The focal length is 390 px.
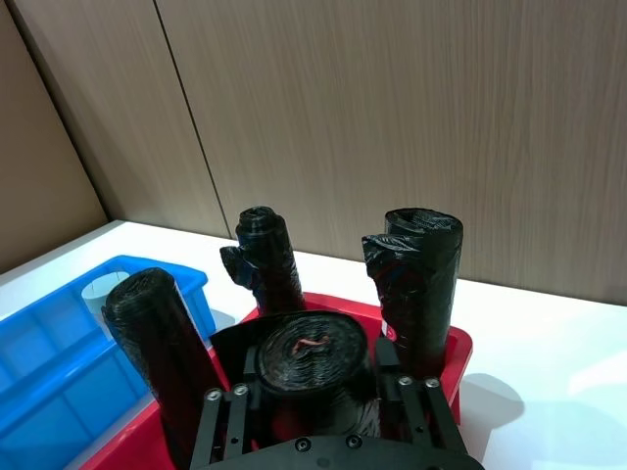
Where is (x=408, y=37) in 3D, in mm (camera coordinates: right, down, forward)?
(87, -181, 350)

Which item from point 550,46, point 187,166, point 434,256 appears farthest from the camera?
point 187,166

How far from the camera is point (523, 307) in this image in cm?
37.6

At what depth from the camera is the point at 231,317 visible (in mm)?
460

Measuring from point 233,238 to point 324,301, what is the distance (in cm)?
34.8

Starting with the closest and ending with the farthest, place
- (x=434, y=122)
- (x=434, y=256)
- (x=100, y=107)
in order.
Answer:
1. (x=434, y=256)
2. (x=434, y=122)
3. (x=100, y=107)

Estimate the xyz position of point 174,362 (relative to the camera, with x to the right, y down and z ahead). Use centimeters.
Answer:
(-7.8, 7.3, 21.9)

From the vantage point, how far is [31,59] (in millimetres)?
726

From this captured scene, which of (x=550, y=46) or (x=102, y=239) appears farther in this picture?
(x=102, y=239)

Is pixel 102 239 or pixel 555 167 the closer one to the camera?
pixel 555 167

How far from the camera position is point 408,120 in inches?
15.18

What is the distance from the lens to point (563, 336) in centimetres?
33.6

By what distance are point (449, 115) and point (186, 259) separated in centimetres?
44.5

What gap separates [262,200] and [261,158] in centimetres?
6.6

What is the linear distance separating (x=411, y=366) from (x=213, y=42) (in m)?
0.446

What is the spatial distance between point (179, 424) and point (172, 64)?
1.581ft

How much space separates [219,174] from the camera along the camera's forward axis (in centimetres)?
59.0

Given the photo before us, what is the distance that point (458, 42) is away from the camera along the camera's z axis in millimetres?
328

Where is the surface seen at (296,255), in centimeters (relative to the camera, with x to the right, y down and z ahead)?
(-2.3, 2.8, 56.0)

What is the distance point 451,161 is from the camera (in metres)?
0.380

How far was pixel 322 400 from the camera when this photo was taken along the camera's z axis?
12.7 cm

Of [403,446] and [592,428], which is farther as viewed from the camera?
[592,428]

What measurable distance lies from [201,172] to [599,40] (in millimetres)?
512
